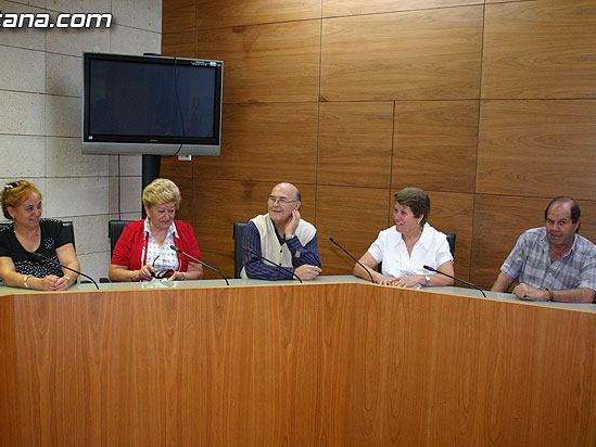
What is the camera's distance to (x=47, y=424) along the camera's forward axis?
2.35 metres

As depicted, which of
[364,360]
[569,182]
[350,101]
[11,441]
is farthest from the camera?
[350,101]

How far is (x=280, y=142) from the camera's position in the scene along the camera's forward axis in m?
4.89

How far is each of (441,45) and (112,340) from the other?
2853 mm

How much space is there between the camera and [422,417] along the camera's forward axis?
8.57 ft

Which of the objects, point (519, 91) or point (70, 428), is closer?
point (70, 428)

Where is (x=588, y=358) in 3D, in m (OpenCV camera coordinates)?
(1.04, 0.48, 2.34)

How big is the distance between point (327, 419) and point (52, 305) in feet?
3.95

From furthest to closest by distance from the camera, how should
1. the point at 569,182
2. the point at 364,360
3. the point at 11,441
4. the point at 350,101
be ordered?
the point at 350,101
the point at 569,182
the point at 364,360
the point at 11,441

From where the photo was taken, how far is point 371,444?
272 cm

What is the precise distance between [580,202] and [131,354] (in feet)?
8.84

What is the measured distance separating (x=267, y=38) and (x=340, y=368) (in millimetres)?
2969

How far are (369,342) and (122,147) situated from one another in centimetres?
261

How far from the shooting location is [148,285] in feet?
8.39

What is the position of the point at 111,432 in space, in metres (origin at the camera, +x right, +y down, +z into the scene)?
(-0.70, 0.79, 2.44)

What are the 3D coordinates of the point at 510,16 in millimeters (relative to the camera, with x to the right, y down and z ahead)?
(1280, -1244, 3924)

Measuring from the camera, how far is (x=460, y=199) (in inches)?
164

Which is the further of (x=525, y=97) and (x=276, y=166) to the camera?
(x=276, y=166)

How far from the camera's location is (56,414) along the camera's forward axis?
7.75ft

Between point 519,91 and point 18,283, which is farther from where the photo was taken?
point 519,91

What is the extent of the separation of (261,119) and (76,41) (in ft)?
4.88

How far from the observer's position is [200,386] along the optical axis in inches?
101

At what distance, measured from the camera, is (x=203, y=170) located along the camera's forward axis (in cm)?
533
